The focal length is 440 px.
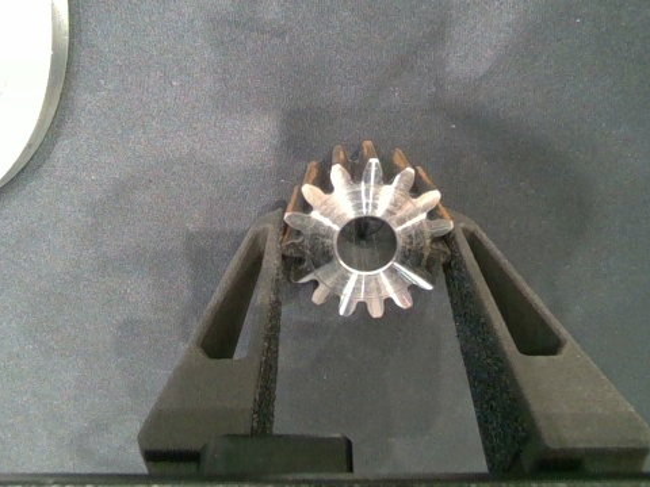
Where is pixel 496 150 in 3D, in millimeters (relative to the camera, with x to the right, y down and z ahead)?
(48, -26, 124)

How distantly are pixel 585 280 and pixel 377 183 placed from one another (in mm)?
82

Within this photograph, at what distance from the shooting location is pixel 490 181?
12.8 cm

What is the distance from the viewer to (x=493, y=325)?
8.2 centimetres

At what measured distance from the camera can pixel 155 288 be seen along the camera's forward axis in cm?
14.6

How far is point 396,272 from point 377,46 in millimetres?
59

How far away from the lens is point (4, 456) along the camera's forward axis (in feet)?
0.590

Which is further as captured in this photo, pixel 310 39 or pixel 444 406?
pixel 444 406

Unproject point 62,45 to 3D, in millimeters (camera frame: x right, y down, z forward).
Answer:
(-70, -53, 116)

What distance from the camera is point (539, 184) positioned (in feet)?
0.418

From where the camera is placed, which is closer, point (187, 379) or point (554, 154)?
point (187, 379)

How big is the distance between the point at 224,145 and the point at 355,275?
2.15 inches

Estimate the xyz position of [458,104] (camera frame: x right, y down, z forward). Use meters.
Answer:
(0.036, -0.038, 0.120)

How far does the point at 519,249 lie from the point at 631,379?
0.221 feet

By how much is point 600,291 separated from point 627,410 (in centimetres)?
8.5

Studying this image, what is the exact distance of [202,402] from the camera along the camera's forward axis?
0.226ft

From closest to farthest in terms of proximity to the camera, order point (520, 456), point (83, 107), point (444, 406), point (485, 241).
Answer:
point (520, 456) < point (485, 241) < point (83, 107) < point (444, 406)

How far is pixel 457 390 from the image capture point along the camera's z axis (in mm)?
158

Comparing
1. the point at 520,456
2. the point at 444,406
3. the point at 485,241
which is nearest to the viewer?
the point at 520,456

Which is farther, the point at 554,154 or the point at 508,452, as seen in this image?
the point at 554,154

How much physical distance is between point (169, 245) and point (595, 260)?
133mm

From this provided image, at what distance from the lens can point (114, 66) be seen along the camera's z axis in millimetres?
120

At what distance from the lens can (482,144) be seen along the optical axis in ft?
0.406
